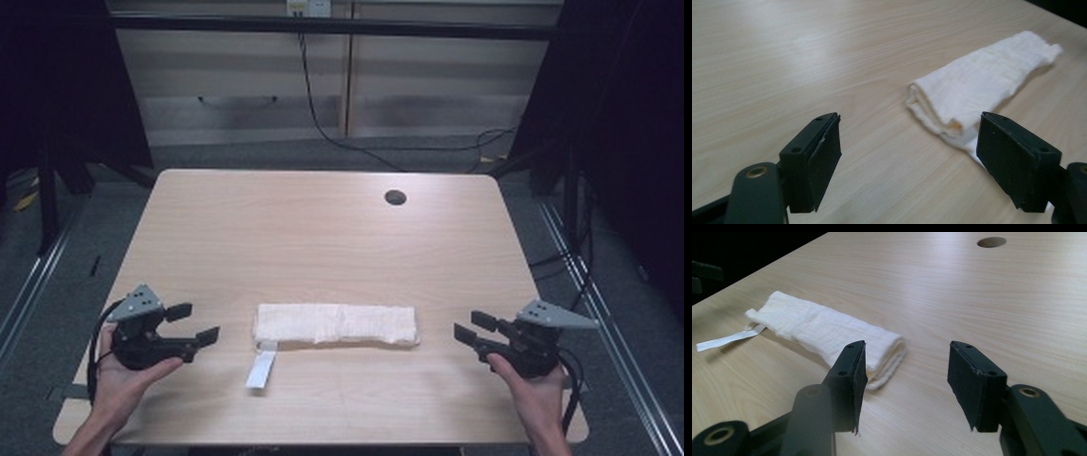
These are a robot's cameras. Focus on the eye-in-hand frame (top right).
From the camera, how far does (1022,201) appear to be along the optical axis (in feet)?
0.234

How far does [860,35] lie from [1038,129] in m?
0.256

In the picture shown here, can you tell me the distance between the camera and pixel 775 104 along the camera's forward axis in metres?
0.193

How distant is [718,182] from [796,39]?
0.607ft

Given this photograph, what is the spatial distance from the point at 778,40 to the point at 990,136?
267 mm

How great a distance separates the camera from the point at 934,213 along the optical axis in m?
0.153

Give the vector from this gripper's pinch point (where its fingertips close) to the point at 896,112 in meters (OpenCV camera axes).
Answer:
(-0.002, -0.007, 0.097)

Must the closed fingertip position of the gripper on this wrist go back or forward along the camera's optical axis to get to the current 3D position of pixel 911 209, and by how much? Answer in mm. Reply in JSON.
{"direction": "forward", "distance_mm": 39}

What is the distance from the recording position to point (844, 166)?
16.5 cm

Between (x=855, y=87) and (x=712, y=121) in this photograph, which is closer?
(x=712, y=121)

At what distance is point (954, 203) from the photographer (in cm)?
16.0

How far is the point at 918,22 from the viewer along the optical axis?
34.6cm

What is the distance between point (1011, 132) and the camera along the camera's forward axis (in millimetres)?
78

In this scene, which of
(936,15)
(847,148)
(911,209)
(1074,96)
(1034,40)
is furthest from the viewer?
(936,15)

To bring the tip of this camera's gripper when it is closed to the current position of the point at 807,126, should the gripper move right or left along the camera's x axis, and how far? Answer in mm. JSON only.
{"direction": "left", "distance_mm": 43}

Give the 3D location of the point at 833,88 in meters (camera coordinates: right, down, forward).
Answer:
(-0.060, -0.026, 0.218)

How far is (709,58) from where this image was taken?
21.6 centimetres

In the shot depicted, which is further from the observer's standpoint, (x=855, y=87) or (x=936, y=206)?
(x=855, y=87)

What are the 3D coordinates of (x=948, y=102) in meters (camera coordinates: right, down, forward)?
(0.061, -0.009, 0.209)

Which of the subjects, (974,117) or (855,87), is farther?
(855,87)

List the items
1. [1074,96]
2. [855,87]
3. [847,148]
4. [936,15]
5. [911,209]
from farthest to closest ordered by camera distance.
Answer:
[936,15] → [1074,96] → [855,87] → [847,148] → [911,209]

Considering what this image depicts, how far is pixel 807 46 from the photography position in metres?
0.255

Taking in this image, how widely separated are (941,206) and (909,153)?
0.161 feet

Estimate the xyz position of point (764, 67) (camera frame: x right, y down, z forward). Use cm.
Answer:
(-13.8, -4.9, 22.0)

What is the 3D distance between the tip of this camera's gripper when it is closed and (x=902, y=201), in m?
0.074

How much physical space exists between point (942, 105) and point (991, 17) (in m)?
0.324

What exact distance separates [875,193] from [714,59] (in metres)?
0.223
